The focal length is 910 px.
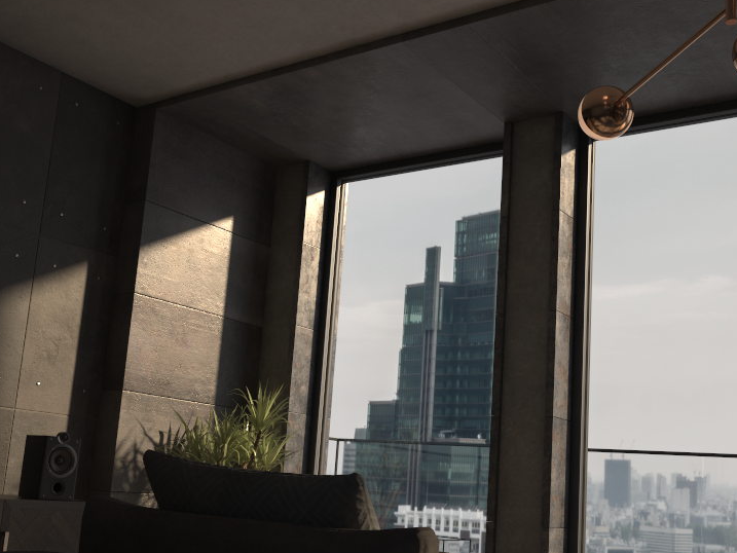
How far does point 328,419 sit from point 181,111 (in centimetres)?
230

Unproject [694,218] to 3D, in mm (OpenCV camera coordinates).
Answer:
(1819, -322, 5156)

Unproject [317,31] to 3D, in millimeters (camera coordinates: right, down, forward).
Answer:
(-270, -1279, 4794)

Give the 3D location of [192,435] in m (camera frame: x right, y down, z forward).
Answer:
(-1.14, 1.03, 5.83)

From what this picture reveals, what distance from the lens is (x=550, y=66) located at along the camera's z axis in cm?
491

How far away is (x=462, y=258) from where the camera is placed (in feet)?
19.6

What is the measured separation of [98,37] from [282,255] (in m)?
2.10

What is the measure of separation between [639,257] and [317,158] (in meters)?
2.39

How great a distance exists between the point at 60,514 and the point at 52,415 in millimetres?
786

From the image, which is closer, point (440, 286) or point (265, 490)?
point (265, 490)

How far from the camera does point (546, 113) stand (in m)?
5.50

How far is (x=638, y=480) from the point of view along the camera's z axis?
16.4ft

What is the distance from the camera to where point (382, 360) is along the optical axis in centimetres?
614

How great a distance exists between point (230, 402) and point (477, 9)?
309 cm

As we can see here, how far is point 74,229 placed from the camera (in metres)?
5.44

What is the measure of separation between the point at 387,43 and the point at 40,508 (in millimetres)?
2975

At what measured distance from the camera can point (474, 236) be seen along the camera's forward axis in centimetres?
595

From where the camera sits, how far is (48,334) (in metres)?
5.23

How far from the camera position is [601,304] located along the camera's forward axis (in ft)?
17.5

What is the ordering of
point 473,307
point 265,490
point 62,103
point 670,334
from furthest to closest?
point 473,307 > point 62,103 > point 670,334 > point 265,490

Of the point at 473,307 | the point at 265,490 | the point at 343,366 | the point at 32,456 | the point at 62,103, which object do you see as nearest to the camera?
the point at 265,490

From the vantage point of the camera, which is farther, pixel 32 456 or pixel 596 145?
pixel 596 145
